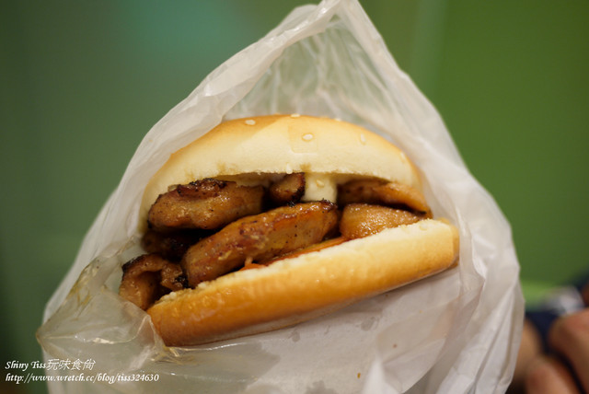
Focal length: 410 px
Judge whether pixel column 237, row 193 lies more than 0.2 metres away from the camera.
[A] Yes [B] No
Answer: [B]
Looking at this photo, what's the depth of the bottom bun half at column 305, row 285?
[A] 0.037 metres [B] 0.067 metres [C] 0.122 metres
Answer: [C]
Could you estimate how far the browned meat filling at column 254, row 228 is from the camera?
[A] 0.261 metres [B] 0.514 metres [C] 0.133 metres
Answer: [C]
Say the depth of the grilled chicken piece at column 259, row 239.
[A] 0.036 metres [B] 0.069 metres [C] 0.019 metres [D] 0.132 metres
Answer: [D]
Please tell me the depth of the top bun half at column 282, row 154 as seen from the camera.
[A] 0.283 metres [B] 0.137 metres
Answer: [B]
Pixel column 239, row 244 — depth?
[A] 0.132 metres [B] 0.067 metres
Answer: [A]
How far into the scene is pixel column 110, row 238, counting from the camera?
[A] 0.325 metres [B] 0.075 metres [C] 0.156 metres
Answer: [C]
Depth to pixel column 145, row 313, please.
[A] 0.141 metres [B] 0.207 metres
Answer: [A]
